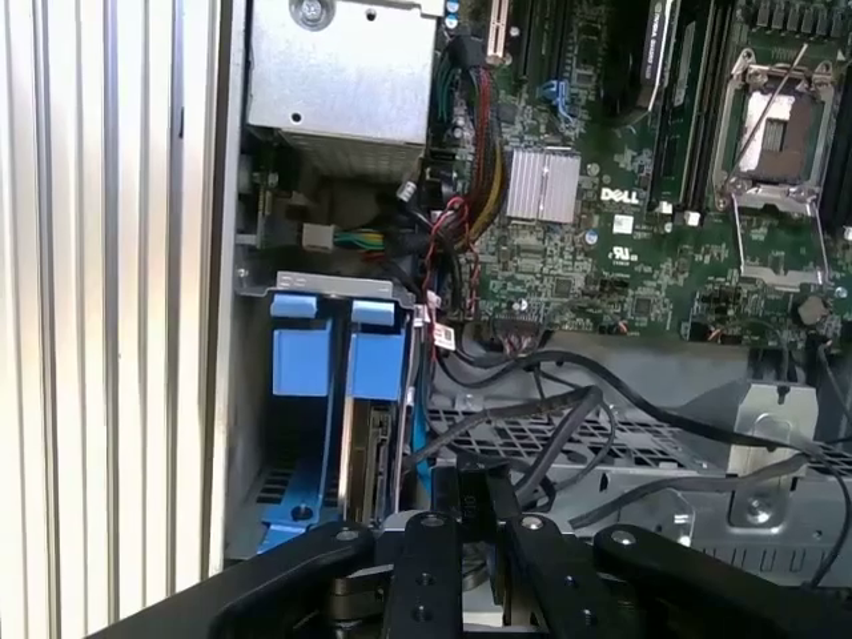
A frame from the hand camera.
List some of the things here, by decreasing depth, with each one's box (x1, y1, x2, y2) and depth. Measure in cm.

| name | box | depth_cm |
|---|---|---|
| black cable | [403, 390, 584, 469] | 36.6 |
| green motherboard | [475, 0, 852, 346] | 35.4 |
| black RAM slot | [683, 0, 734, 213] | 33.5 |
| silver heatsink | [506, 150, 580, 224] | 33.3 |
| black cable | [540, 371, 618, 493] | 30.0 |
| black cable | [378, 260, 423, 304] | 27.7 |
| multicolored wire bundle | [334, 228, 385, 252] | 26.9 |
| black cable | [568, 454, 807, 530] | 26.3 |
| silver metal power supply | [248, 0, 443, 181] | 18.3 |

